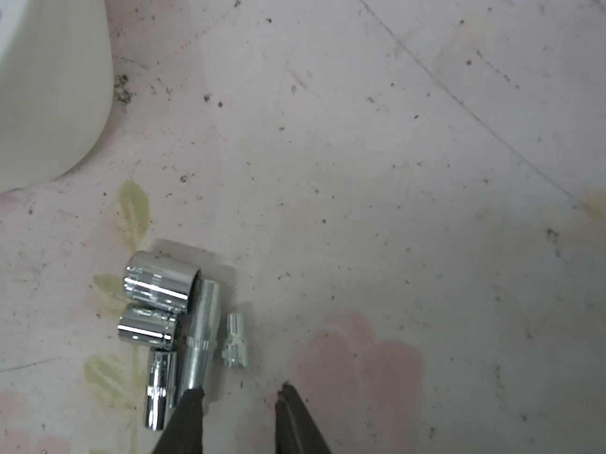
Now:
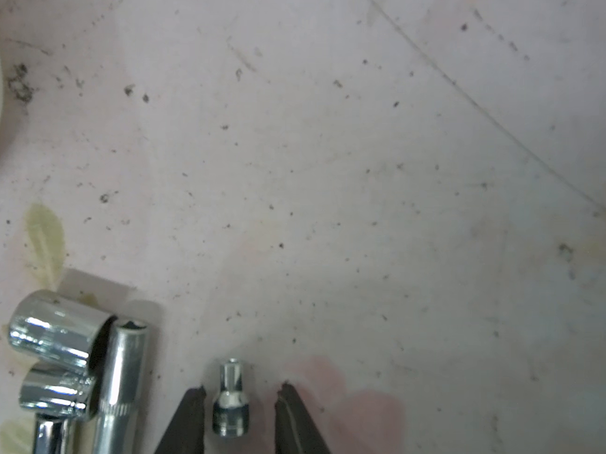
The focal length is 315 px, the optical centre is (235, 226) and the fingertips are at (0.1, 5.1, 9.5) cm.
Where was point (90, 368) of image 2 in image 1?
[188, 308]
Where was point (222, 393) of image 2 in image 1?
[272, 338]
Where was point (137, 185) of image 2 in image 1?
[210, 170]
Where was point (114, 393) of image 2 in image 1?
[199, 331]
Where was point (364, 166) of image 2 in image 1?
[390, 162]
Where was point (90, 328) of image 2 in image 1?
[188, 277]
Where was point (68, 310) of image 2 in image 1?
[168, 263]
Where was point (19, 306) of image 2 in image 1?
[130, 259]
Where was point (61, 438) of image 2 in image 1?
[167, 368]
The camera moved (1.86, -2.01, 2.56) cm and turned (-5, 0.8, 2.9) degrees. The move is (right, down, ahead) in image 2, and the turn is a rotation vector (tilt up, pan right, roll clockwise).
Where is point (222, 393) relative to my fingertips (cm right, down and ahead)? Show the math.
Match in image 1: (272, 338)
Lens distortion: small
Without the rotation = (272, 338) rotated by (5, -0.8, -2.9) degrees = (271, 306)
Parallax in y = 306 - 393 = -87 px
Pixels from centre = 306 - 226 = 80 px
Depth = (focal length * move down - pixels from centre * move ahead) / parallax = (315 * (-2.01) - 80 * 2.56) / (-87) = (-633.15 - 204.8) / (-87) = -837.95 / (-87) = 9.6 cm
Right of the camera ≈ -0.4 cm
Down from the camera ≈ 4.8 cm
Offset = (right, down, depth) - fingertips = (-0.4, 4.8, 9.6) - (0.1, 5.1, 9.5) = (-0.5, -0.3, 0.1) cm
Would the fingertips close on that exact spot? yes
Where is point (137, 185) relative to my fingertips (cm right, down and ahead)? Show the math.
Match in image 1: (210, 170)
Lens distortion: small
Without the rotation = (210, 170) rotated by (5, -0.8, -2.9) degrees = (201, 143)
Parallax in x = 201 - 137 = 64 px
Pixels from centre = 201 - 235 = -34 px
Depth = (focal length * move right - pixels from centre * move ahead) / parallax = (315 * 1.86 - (-34) * 2.56) / 64 = (585.9 - (-87.04)) / 64 = 672.94 / 64 = 10.5 cm
Right of the camera = (x - centre x) * depth / focal length = (137 - 235) * 10.5 / 315 = -3.3 cm
Down from the camera = (y - centre y) * depth / focal length = (185 - 226) * 10.5 / 315 = -1.4 cm
Offset = (right, down, depth) - fingertips = (-3.3, -1.4, 10.5) - (0.1, 5.1, 9.5) = (-3.4, -6.5, 1.0) cm
Would the fingertips close on that exact spot? no
